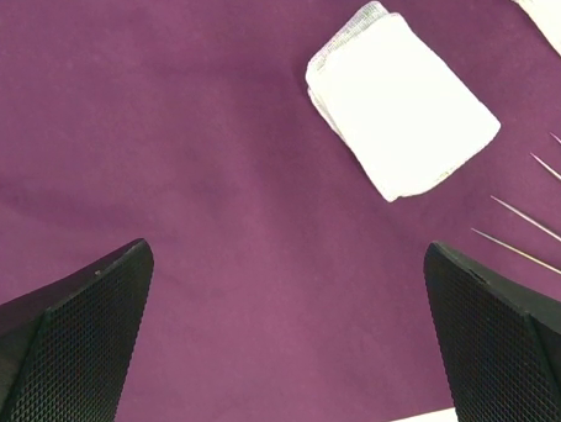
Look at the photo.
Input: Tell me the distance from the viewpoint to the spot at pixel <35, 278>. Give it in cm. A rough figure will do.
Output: 26 cm
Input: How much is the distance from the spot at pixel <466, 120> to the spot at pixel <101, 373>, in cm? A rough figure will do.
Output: 15 cm
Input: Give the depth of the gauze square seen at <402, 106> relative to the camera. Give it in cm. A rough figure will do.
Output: 19 cm
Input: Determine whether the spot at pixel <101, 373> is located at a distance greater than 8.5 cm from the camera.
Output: Yes
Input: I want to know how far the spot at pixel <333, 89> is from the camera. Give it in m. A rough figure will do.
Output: 0.19 m
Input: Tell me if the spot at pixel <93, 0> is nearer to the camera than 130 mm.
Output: No
